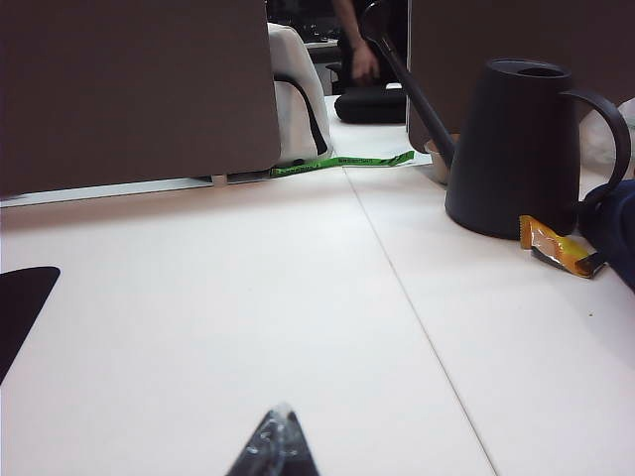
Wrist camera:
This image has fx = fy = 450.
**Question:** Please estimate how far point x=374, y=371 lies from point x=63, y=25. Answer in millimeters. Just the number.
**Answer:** 584

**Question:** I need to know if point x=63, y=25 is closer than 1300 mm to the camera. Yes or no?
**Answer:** yes

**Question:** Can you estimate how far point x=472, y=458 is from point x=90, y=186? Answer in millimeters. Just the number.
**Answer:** 643

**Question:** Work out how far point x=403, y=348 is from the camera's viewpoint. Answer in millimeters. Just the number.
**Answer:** 348

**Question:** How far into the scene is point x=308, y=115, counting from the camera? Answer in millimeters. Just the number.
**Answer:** 736

